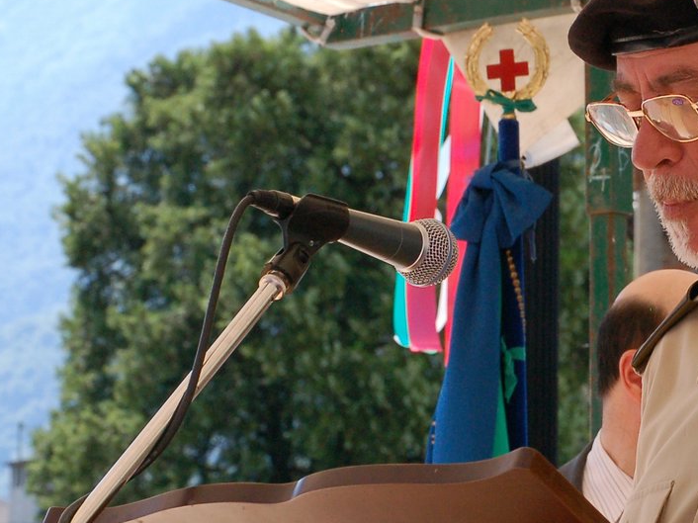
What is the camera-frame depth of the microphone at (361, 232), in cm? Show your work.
Opposite edges: (252, 191), (454, 268)
Actual span parallel to the image plane ≈ 25.4 cm
Span in pixels = √((454 - 252)² + (268 - 191)²) = 216 px
Focal length ≈ 3510 px
Distance from the camera = focal length × actual span / span in pixels = 3510 × 25.4 / 216 = 412.8 cm
